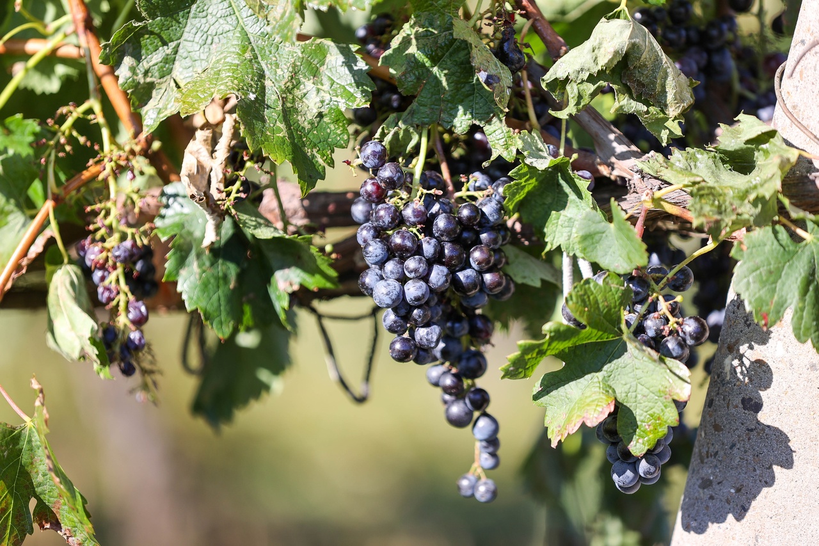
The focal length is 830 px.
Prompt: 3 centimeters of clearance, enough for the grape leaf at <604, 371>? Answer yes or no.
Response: no

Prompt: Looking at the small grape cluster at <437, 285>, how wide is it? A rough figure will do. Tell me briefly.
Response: The span of the small grape cluster at <437, 285> from edge to edge is 7 centimeters.

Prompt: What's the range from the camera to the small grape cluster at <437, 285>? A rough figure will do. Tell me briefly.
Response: The small grape cluster at <437, 285> has a depth from the camera of 43 centimeters.

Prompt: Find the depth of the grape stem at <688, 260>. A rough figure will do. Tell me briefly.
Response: The estimated depth of the grape stem at <688, 260> from the camera is 41 centimeters.

